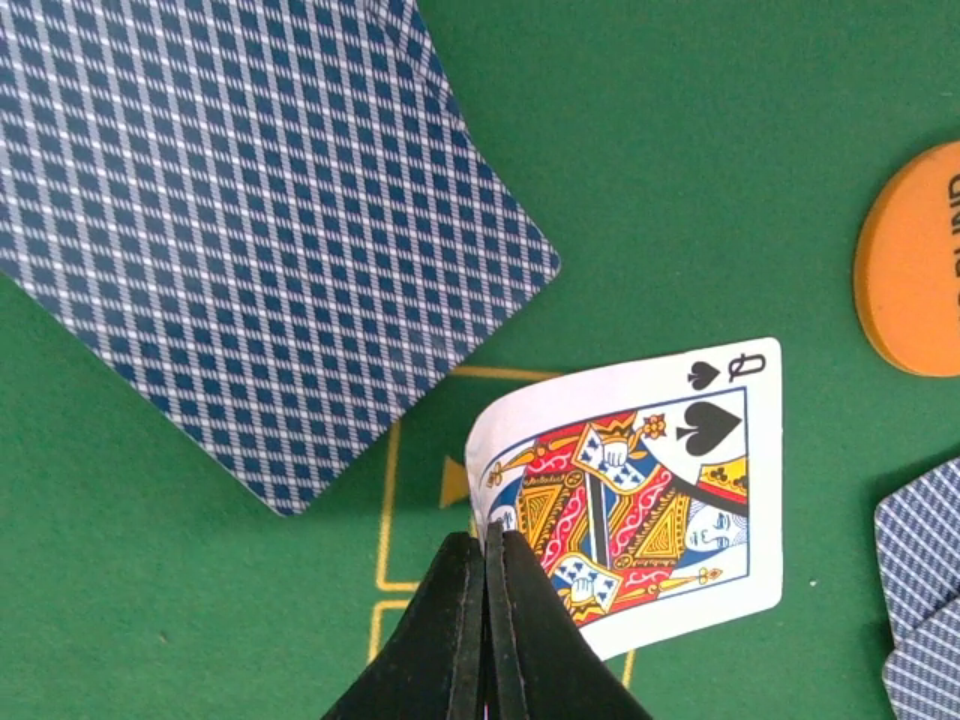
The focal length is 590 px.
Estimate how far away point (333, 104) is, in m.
0.085
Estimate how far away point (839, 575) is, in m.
0.132
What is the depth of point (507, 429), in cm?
10.5
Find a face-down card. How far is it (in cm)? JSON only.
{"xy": [257, 225], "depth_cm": 8.6}
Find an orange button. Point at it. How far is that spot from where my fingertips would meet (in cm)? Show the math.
Where the fingertips would meet: at (485, 564), depth: about 9.6 cm
Orange button: at (915, 276), depth: about 11.9 cm
Forward = object depth - fingertip depth = 11.9 - 9.6 = 2.3 cm
Right of the fingertips: about 8.8 cm
Down from the fingertips: about -5.0 cm
Straight-line distance = sqrt(forward^2 + right^2 + down^2) = sqrt(2.3^2 + 8.8^2 + (-5.0)^2) = 10.4 cm
